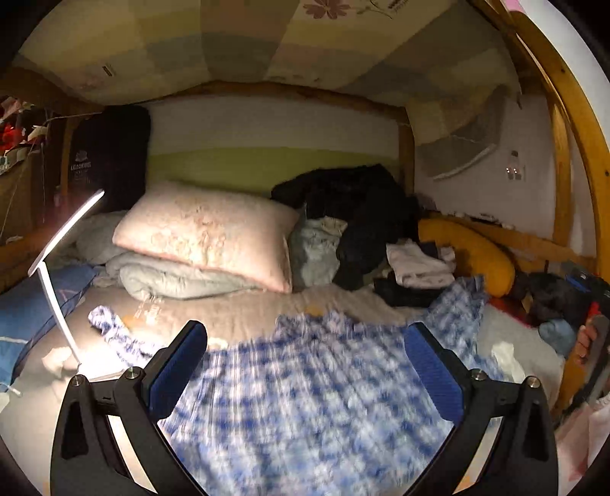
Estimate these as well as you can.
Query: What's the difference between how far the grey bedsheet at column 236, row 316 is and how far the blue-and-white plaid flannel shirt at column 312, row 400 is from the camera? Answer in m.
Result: 0.286 m.
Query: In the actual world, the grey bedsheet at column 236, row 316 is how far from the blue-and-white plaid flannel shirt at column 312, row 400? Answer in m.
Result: 0.362 m.
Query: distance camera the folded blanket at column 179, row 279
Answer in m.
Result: 0.700 m.
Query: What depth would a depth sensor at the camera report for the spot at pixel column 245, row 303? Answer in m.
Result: 0.708 m.
